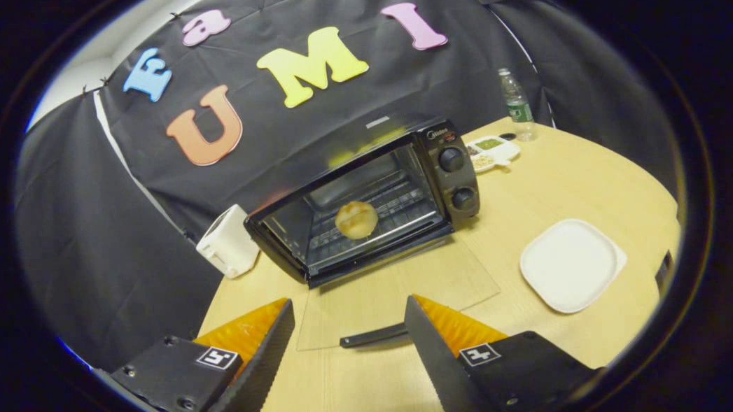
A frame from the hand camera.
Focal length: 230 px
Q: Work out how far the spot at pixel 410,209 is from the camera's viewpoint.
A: Approx. 39.8 cm
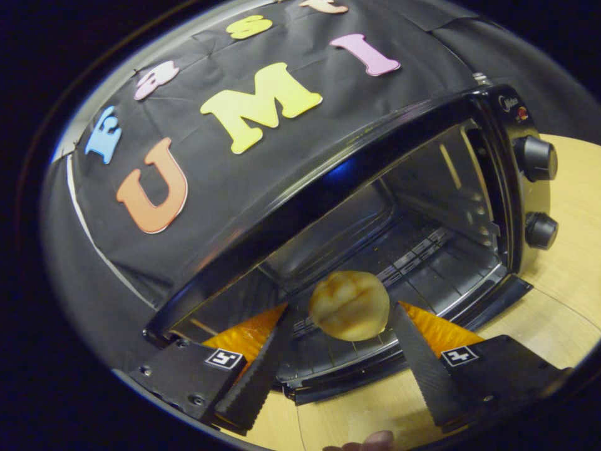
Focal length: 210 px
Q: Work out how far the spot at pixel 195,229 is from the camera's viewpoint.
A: Approx. 61.2 cm
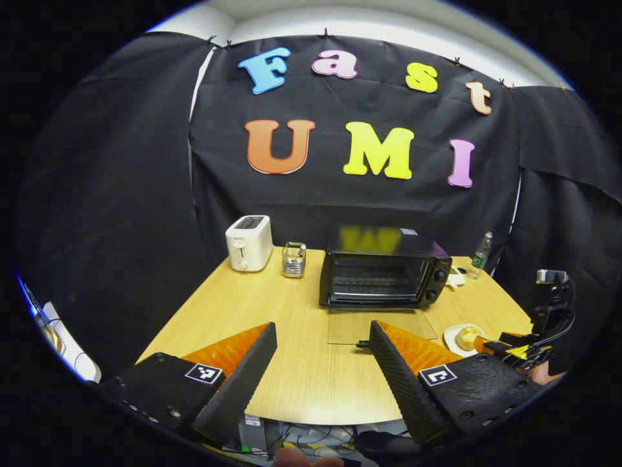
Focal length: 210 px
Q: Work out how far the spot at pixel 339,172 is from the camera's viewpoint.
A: Approx. 89.0 cm
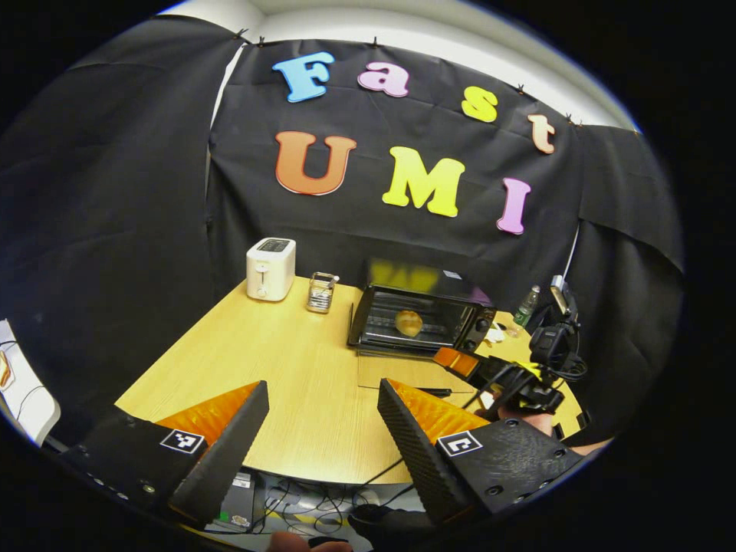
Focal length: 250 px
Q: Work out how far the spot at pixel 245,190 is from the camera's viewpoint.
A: Approx. 81.5 cm
